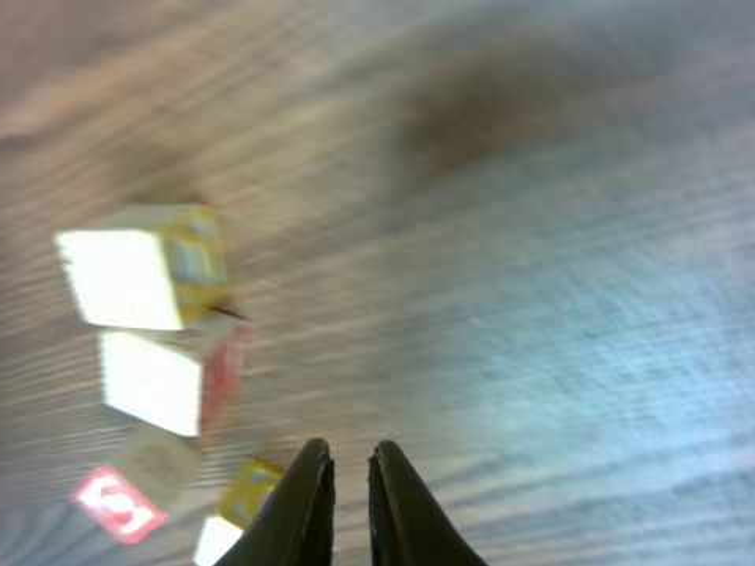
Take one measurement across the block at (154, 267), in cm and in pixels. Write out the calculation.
Real span ≈ 4.6 cm
Endpoints: (65, 267), (226, 267)
Span in the image = 226 - 65 = 161 px
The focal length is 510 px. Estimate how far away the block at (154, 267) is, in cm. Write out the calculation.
Distance = focal length × real span / span in the image = 510 × 4.6 / 161 = 14.6 cm
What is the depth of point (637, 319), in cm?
13.2
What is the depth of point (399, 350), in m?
0.159
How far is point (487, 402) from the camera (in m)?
0.156
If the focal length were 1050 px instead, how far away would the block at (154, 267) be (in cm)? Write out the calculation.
Distance = focal length × real span / span in the image = 1050 × 4.6 / 161 = 30.0 cm
